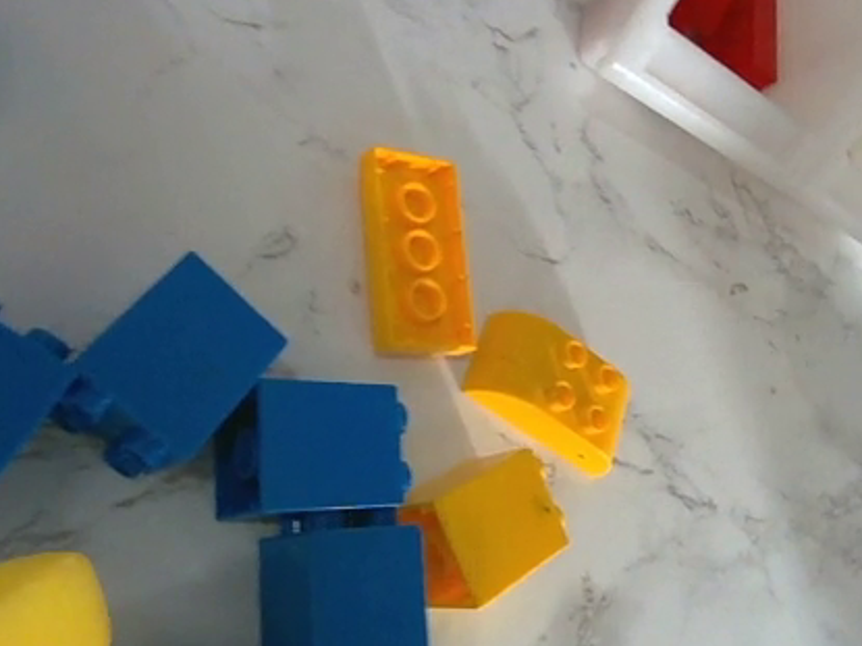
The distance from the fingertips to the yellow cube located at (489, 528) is 12.9 centimeters.
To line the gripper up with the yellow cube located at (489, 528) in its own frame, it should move 0.7 centimeters to the left and 8.0 centimeters down.
